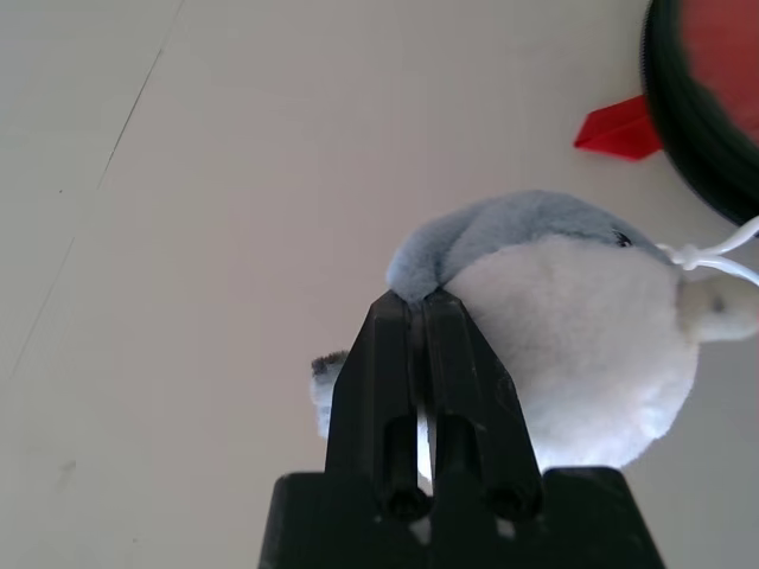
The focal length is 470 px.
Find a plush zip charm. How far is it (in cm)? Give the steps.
Position in the image: (588, 313)
Edges: (524, 193), (688, 391)
Apparent size = √((688 − 524)² + (391 − 193)²) = 257 px
True size ≈ 6.1 cm
Distance from the camera = focal length × true size ÷ apparent size = 470 × 6.1 ÷ 257 = 11.2 cm
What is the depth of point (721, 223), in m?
0.174
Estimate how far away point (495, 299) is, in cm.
11.2
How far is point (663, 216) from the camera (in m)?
0.183
